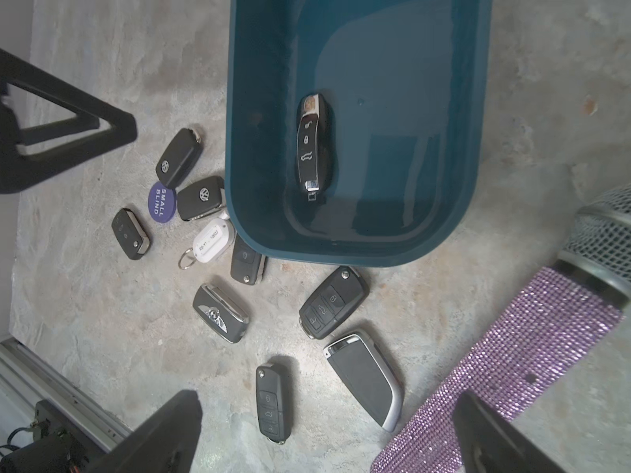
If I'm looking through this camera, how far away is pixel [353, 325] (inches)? Pixel [353, 325] lies at roughly 9.0 in from the camera.
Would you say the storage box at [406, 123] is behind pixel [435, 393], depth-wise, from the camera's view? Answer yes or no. Yes.
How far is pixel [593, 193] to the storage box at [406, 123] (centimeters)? The Euclidean distance from pixel [593, 193] to the storage box at [406, 123] measures 12.8 cm.
